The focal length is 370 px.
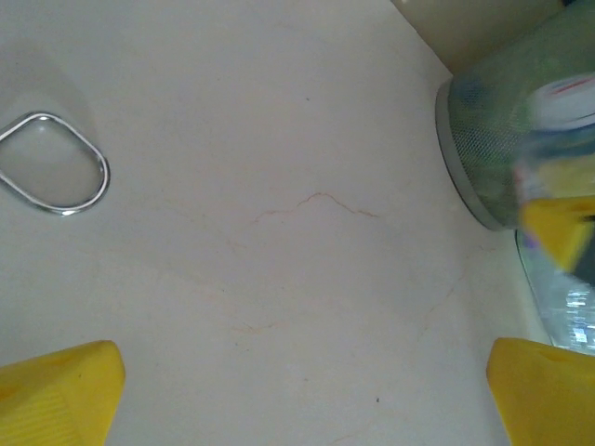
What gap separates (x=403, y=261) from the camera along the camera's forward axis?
32.2 cm

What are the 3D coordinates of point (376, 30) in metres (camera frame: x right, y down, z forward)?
(0.083, -0.205, 0.386)

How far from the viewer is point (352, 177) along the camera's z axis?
0.302 metres

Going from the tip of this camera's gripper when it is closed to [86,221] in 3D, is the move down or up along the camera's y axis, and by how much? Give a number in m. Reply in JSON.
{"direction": "up", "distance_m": 0.035}

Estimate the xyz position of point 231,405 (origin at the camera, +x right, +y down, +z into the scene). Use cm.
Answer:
(-3.5, 9.7, 19.2)

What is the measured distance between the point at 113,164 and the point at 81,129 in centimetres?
2.2

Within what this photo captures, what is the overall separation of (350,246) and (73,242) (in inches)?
7.24

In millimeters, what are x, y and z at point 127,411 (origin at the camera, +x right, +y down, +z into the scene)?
(-76, 84, 161)

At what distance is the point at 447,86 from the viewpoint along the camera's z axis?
17.45 inches

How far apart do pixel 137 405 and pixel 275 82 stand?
22.2 centimetres

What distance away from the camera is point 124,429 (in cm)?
15.9

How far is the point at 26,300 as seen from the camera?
0.147 meters

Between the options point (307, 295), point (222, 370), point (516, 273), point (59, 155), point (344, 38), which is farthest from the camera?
point (516, 273)

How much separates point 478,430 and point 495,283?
16.7 cm

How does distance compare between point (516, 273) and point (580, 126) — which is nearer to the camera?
point (580, 126)

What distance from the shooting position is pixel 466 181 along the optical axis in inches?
16.02

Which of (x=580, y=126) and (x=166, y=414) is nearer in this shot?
(x=166, y=414)

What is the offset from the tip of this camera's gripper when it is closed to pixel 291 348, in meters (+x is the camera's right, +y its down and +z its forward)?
(-0.006, 0.043, 0.132)

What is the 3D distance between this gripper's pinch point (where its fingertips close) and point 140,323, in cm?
11.1

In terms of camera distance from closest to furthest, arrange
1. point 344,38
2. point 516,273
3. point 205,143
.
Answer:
point 205,143
point 344,38
point 516,273

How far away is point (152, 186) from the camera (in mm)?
192

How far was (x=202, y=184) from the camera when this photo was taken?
211mm

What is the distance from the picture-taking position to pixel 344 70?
1.084 ft

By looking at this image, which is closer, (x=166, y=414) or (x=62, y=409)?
(x=62, y=409)

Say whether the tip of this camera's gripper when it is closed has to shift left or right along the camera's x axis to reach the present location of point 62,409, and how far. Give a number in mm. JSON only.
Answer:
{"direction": "left", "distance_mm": 50}

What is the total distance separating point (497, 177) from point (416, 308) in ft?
0.583

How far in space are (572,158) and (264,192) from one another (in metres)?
0.204
